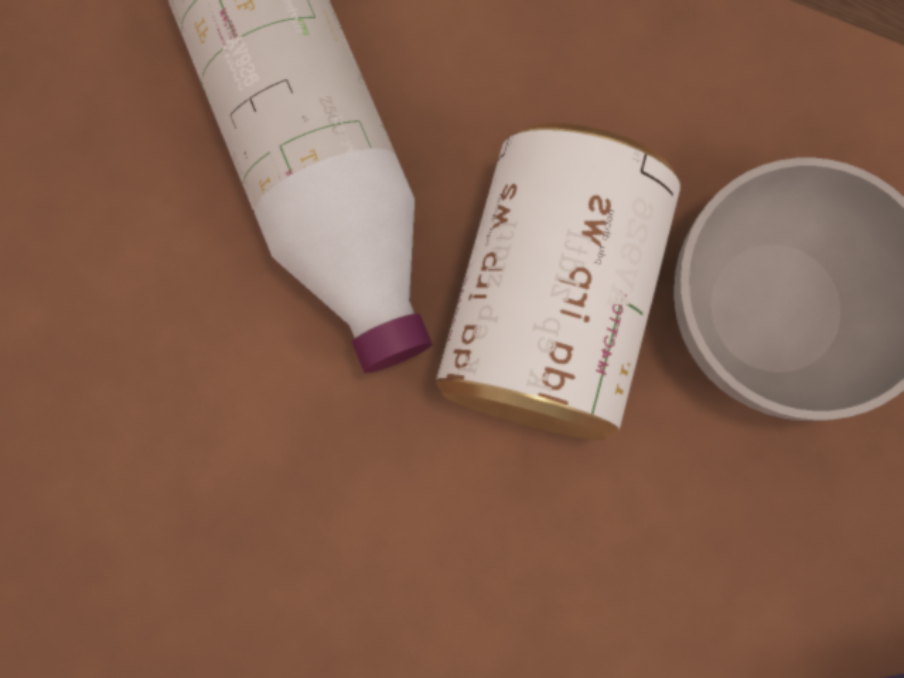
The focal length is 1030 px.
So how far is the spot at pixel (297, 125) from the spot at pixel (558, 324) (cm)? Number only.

12.7

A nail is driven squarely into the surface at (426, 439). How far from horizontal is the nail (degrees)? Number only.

90

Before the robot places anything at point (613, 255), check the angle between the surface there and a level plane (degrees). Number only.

24

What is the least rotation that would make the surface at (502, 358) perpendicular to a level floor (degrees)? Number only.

67

